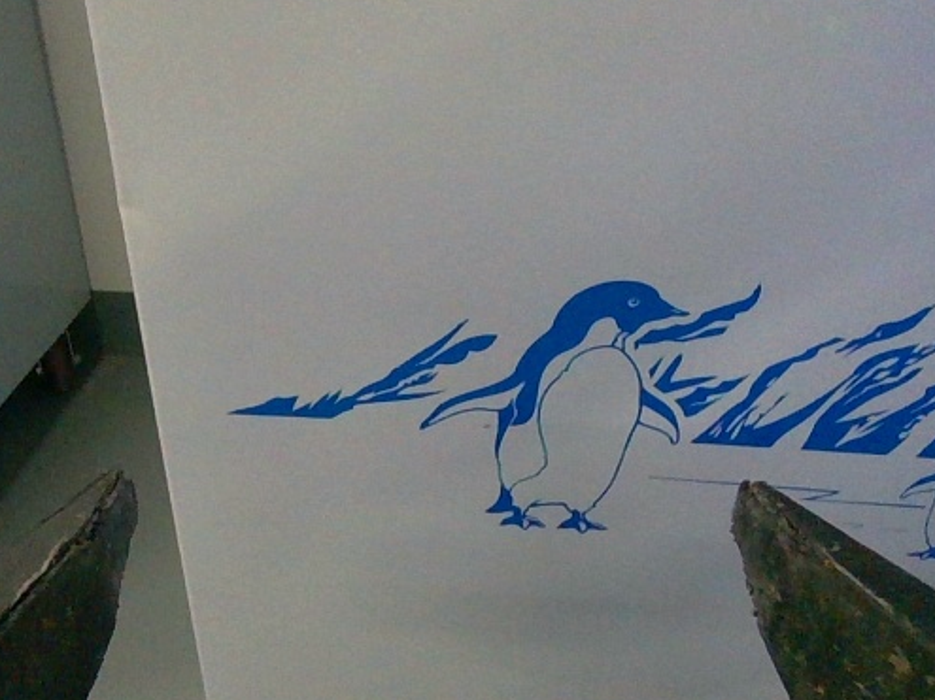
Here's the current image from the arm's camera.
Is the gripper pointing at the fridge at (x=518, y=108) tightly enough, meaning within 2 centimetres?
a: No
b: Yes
a
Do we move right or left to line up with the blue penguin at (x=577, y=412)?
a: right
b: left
a
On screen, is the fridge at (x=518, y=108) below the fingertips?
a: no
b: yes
a
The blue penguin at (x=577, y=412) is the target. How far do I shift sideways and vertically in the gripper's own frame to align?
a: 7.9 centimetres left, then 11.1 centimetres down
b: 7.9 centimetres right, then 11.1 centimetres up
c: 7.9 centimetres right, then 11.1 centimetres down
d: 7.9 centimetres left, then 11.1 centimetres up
c
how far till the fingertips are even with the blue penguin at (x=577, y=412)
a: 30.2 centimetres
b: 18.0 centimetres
b
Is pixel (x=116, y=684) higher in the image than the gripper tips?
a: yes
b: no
b
